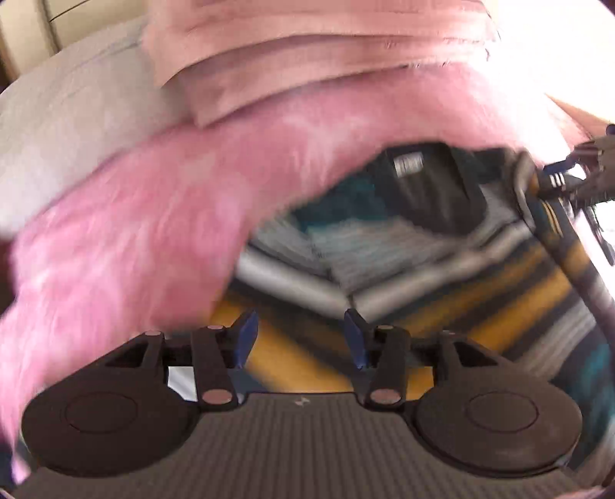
[INFO] the surface at [399, 69] compared to the surface at [258, 263], nearer: The surface at [258, 263].
[INFO] the surface at [511, 261] z distance from camera: 27.5 centimeters.
[INFO] camera depth of the surface at [318, 256]: 28.3 centimeters.
[INFO] measured depth of the surface at [388, 106]: 44.1 centimeters.
[INFO] the surface at [252, 54] camera distance: 32.3 centimeters.
[INFO] the surface at [337, 349] z distance from camera: 23.5 centimeters.
